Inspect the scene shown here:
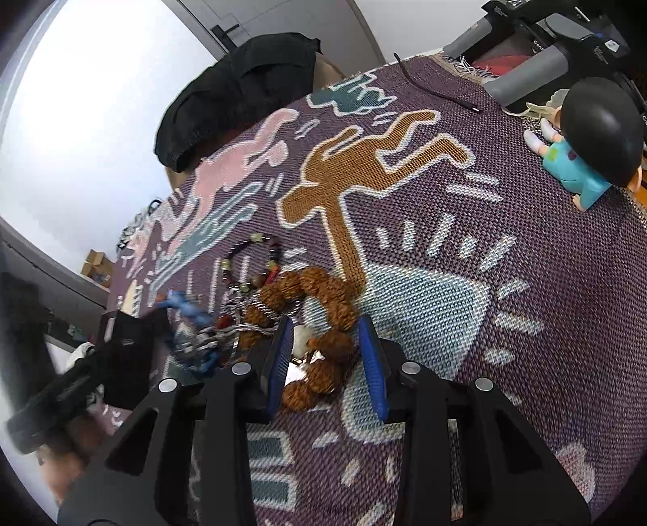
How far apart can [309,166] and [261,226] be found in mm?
81

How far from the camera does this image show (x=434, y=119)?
19.8 centimetres

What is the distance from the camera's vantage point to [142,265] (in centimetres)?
38.6

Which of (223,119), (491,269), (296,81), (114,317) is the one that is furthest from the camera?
(223,119)

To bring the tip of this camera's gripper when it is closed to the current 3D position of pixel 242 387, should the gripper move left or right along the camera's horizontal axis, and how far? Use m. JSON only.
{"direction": "left", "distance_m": 0.028}

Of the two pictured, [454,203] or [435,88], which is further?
[435,88]

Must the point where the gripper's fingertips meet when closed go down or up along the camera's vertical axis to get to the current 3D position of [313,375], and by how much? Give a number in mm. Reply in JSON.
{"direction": "down", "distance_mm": 25}

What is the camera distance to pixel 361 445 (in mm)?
108

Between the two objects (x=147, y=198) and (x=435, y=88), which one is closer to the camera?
(x=435, y=88)

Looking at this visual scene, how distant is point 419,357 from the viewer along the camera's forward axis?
119 mm

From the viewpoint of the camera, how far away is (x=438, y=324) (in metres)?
0.123

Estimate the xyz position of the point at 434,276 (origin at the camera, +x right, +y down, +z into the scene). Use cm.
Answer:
(6.6, 1.0, 13.7)

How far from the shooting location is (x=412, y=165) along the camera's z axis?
7.32 inches

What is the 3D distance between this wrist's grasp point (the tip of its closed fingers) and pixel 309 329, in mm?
28

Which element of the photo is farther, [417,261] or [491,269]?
[417,261]

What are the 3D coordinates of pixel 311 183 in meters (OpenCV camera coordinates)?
(-0.012, -0.074, 0.235)

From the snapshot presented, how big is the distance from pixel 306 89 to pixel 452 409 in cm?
57.1

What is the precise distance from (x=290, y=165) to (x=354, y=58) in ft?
5.090

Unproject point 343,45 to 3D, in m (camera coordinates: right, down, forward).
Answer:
(0.124, -1.352, 1.136)

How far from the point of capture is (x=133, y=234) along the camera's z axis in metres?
1.543

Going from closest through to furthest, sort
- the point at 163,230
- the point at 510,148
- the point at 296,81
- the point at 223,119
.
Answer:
the point at 510,148, the point at 163,230, the point at 296,81, the point at 223,119

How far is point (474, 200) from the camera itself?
0.145m

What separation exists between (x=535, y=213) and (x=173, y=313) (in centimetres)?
35.8

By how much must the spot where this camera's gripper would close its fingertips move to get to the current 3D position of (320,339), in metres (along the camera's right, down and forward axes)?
(-0.003, 0.007, 0.003)

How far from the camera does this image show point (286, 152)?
0.967 ft

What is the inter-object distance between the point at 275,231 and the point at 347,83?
0.846 feet

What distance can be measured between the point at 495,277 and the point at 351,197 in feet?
0.418
